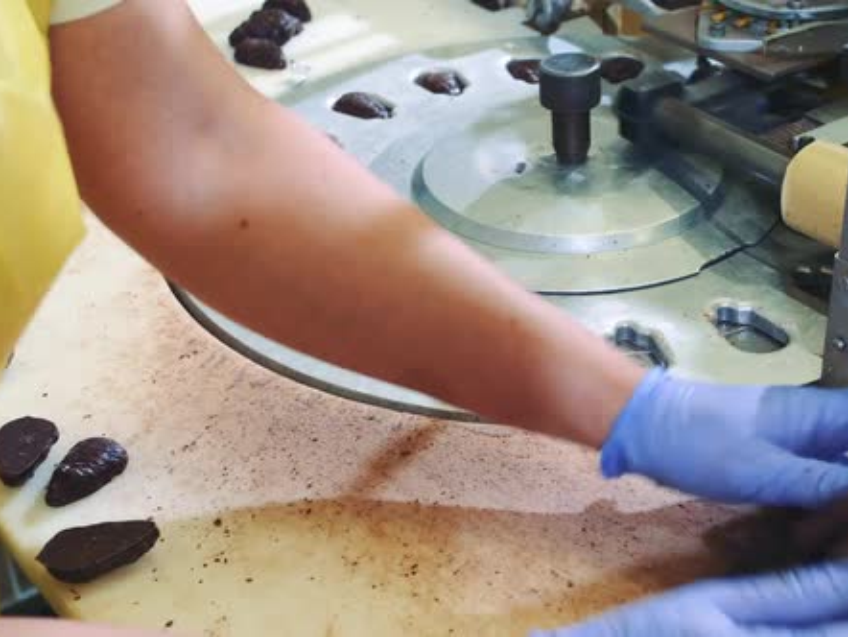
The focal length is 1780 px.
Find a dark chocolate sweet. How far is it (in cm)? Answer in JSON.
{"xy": [96, 549], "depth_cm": 91.6}
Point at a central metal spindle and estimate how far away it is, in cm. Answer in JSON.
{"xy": [570, 102], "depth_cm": 112.8}
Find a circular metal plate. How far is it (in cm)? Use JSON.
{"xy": [549, 231], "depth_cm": 112.8}
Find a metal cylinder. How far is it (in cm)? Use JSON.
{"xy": [718, 141], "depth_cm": 115.5}
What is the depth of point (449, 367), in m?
0.931
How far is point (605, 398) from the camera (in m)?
0.911
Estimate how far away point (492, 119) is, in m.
1.268
